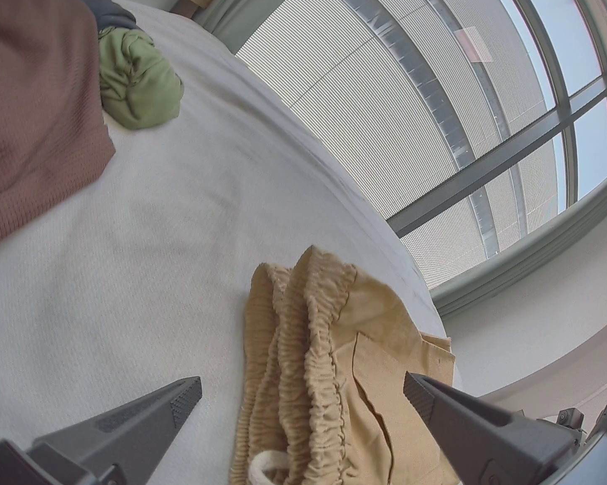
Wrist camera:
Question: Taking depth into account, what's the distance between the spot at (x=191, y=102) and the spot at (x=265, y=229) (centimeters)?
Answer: 19.5

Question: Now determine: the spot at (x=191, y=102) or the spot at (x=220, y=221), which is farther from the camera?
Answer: spot at (x=191, y=102)

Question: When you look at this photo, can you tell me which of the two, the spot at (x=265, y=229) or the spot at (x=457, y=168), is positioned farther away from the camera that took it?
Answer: spot at (x=457, y=168)

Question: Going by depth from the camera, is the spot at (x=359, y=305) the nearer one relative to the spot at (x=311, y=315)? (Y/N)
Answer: N

